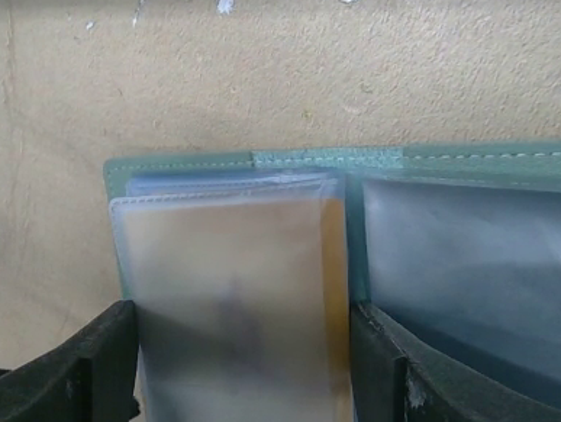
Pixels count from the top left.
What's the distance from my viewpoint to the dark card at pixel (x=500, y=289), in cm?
12.6 cm
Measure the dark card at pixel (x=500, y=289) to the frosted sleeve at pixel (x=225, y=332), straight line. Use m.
0.065 m
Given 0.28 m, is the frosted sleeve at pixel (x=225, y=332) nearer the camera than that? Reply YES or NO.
YES
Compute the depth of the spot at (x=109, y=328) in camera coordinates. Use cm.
11.7 cm
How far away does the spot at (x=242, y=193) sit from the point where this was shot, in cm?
13.5 cm
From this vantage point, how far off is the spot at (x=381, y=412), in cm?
11.1 cm
